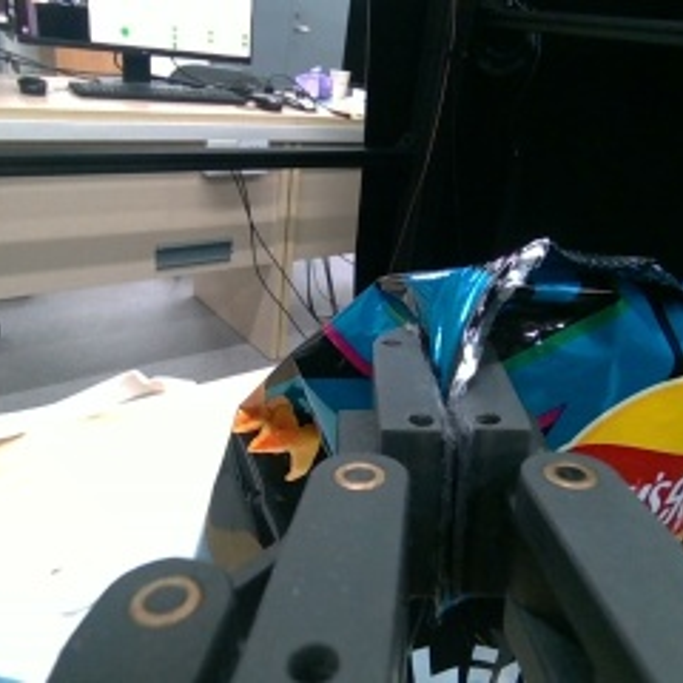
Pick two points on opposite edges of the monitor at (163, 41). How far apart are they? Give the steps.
True size: about 59.2 cm
Edge pixels: (21, 41), (251, 41)
Size in the image = 251 - 21 = 230 px
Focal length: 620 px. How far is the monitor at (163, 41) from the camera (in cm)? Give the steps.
Depth = focal length * true size / size in the image = 620 * 59.2 / 230 = 159.6 cm
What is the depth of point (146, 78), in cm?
168.0
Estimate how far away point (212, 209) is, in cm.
158.4
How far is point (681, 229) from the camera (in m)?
1.27
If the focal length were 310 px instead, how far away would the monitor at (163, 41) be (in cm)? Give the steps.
Depth = focal length * true size / size in the image = 310 * 59.2 / 230 = 79.8 cm
